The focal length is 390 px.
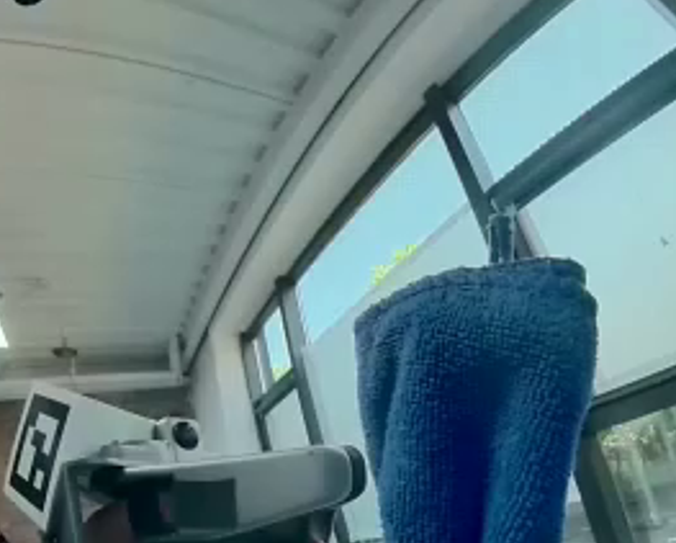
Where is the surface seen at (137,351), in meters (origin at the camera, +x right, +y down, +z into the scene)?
(-2.027, 0.714, 3.862)

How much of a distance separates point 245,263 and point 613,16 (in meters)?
2.464

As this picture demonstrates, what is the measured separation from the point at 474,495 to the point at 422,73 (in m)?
1.929

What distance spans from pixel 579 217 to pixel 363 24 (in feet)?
4.124

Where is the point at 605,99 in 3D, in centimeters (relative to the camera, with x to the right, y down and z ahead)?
(82.6, -62.0, 107.0)

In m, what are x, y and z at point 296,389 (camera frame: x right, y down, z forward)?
(-0.302, 0.791, 2.631)

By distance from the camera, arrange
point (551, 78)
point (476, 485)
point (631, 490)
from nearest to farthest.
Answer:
point (476, 485) < point (631, 490) < point (551, 78)

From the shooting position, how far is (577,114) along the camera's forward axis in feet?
3.924

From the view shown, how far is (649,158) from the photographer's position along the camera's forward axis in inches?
37.56

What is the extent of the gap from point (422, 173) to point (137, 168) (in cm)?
159.5

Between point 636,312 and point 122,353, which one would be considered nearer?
point 636,312

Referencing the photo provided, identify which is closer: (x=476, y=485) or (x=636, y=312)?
(x=476, y=485)

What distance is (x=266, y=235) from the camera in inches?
99.37

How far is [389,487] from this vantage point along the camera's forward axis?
76 mm

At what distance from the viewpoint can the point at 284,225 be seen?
96.88 inches

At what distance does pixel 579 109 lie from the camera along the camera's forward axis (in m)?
1.190

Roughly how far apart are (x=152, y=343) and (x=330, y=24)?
130.59 inches

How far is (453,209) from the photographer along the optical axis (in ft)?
5.443

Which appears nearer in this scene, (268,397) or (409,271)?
(409,271)

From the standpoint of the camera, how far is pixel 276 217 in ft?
7.900

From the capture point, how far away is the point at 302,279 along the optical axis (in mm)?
2809

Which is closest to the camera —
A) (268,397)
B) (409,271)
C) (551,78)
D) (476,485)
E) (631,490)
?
(476,485)

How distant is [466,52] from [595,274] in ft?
3.827
